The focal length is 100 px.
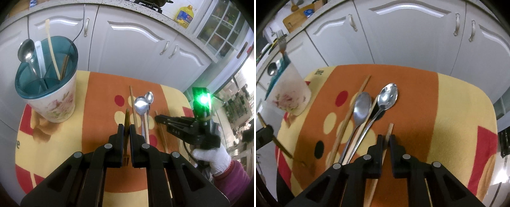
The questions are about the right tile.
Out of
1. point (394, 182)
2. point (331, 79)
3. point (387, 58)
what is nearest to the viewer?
point (394, 182)

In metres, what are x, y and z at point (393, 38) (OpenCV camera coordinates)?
(0.044, -0.343, 0.351)

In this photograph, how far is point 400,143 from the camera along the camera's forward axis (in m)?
0.12

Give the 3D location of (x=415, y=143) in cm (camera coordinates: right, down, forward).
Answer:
(4.1, 4.0, 12.1)

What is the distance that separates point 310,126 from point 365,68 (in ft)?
0.59

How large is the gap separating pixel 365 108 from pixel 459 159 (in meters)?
0.16

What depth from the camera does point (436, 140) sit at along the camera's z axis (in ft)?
0.38

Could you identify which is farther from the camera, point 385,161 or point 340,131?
point 340,131

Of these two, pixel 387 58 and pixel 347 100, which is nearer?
pixel 347 100

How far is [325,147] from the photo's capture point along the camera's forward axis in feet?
0.46

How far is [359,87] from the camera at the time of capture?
182 mm

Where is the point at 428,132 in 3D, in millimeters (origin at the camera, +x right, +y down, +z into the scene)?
(61, 26, 124)

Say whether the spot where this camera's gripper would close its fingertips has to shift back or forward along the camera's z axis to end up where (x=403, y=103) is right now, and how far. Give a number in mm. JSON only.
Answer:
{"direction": "forward", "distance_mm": 20}

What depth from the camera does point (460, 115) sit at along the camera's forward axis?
12.2 centimetres

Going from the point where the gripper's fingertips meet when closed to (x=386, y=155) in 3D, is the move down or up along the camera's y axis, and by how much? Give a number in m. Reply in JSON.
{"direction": "down", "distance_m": 0.020}

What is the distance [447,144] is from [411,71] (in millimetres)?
145

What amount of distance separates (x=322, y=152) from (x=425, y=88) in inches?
8.37

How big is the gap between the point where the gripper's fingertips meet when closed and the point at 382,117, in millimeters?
34

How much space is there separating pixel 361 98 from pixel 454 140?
0.500ft

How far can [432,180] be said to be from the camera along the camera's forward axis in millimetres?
56

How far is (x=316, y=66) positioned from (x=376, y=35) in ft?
1.77

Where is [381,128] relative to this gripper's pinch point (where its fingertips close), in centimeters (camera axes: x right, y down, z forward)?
(-0.5, -1.5, 1.0)

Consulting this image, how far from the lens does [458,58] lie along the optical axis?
0.30 metres

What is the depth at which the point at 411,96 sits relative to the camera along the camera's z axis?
152 mm

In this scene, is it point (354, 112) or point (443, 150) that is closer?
point (443, 150)

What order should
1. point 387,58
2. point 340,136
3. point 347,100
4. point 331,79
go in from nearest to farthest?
point 340,136, point 347,100, point 331,79, point 387,58

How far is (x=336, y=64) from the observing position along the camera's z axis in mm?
649
